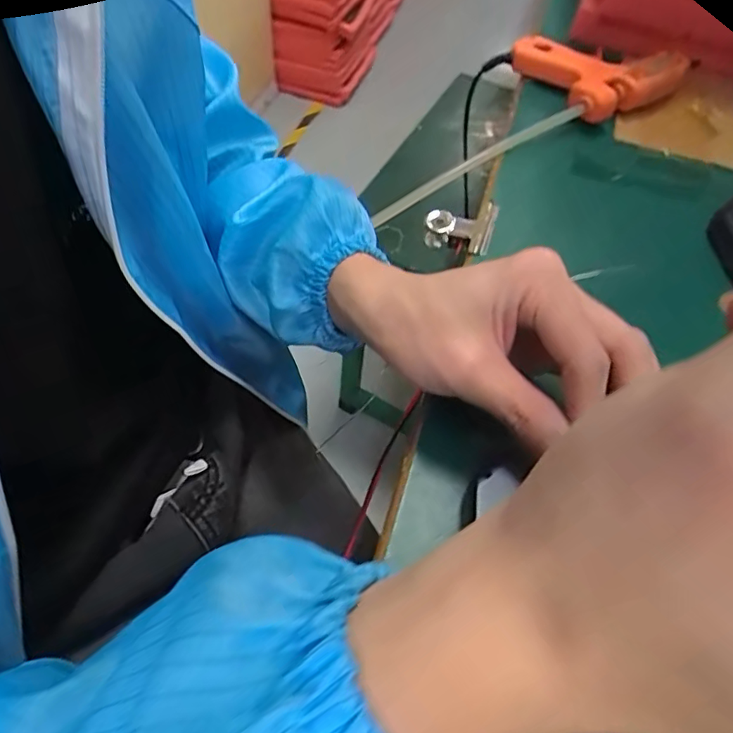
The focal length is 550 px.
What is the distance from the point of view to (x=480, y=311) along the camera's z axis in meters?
0.234

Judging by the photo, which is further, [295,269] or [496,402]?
[295,269]

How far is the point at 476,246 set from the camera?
1.151 ft

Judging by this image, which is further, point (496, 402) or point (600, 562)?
point (496, 402)

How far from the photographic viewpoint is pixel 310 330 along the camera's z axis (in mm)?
325

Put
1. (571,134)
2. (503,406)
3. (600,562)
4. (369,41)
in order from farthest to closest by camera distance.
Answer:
1. (369,41)
2. (571,134)
3. (503,406)
4. (600,562)

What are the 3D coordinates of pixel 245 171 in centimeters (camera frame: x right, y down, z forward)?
(-8.0, -13.0, 36.5)

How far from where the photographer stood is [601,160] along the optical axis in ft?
1.323

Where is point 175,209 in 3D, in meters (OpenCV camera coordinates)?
(-0.102, -0.084, 0.294)

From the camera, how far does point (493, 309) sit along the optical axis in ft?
0.766

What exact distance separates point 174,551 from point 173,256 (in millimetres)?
192

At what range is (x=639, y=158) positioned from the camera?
1.356 feet

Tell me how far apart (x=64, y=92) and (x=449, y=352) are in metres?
0.181

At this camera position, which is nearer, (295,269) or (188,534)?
(295,269)

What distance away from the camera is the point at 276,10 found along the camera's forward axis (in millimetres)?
1585

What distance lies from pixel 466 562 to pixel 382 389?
955 millimetres

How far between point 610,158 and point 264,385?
0.315 m

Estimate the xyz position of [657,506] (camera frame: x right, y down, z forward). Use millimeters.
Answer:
(37, 18, 69)

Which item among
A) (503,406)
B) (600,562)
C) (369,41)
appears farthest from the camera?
(369,41)

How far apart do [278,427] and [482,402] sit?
0.848 ft

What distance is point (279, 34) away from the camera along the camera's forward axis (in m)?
1.603

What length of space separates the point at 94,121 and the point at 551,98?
14.17 inches

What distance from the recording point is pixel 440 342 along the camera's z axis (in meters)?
0.237
